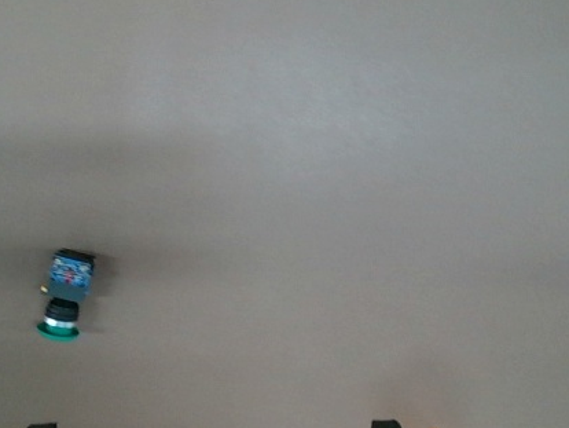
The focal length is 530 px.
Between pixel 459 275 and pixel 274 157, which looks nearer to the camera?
pixel 274 157

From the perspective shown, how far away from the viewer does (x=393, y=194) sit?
1.696ft

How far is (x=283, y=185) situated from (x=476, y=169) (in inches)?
7.37

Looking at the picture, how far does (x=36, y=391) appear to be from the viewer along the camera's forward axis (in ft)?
1.626

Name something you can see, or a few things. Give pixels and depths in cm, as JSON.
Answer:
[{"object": "green-capped button", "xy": [65, 297], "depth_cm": 46.1}]

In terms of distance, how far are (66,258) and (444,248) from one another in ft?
1.176

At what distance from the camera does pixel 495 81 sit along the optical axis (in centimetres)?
51.3

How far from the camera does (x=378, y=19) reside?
0.488m

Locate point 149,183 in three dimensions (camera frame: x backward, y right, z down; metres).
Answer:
(-0.482, -0.124, -0.027)

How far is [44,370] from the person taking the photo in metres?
0.494

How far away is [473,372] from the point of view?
0.561 m

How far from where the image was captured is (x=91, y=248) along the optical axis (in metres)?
0.483

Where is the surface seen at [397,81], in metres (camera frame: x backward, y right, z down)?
(-0.500, 0.103, -0.121)

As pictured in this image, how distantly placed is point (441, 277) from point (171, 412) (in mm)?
303

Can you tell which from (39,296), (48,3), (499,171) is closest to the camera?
(48,3)

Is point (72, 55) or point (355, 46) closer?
point (72, 55)

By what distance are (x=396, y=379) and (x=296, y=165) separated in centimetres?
24.4

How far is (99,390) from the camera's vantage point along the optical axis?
505 mm
